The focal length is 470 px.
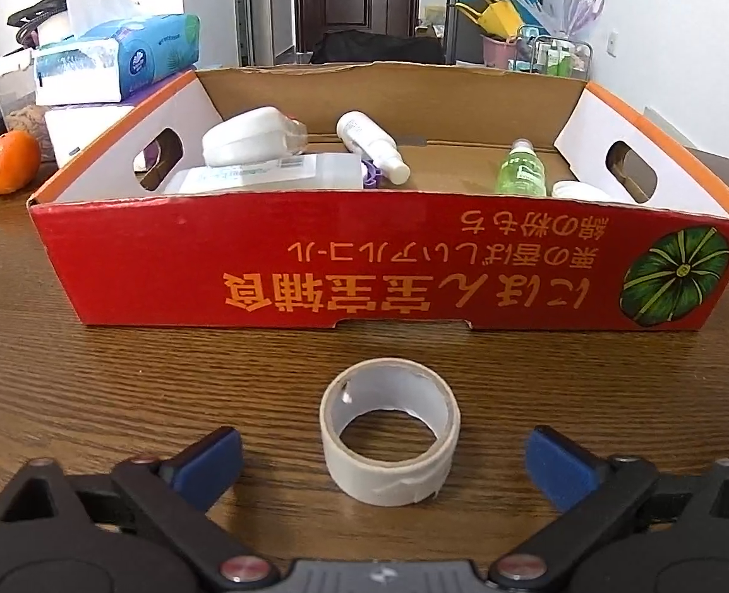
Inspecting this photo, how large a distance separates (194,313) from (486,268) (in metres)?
0.125

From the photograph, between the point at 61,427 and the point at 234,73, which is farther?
the point at 234,73

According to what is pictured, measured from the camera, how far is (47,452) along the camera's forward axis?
0.503 feet

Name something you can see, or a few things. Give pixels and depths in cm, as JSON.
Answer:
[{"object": "green bottle", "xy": [522, 169], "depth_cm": 26.6}, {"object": "red cardboard box", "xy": [388, 279], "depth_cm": 18.5}]

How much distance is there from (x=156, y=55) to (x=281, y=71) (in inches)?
4.41

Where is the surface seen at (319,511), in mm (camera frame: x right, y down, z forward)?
(-15, 70, 143)

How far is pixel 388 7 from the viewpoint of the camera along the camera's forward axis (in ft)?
12.458

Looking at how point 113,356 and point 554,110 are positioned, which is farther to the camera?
point 554,110

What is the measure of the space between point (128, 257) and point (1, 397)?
0.099m

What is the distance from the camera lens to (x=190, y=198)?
0.521ft

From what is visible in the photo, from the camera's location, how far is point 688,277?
178mm

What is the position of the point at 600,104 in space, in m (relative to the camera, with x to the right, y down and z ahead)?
(0.177, -0.148, 0.307)

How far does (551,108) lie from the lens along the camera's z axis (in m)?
0.347

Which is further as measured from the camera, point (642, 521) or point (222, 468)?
point (222, 468)

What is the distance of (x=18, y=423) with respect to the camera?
0.532ft

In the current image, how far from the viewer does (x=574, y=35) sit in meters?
1.732

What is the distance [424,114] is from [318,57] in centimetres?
137.7

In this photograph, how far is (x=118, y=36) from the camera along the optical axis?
0.291m
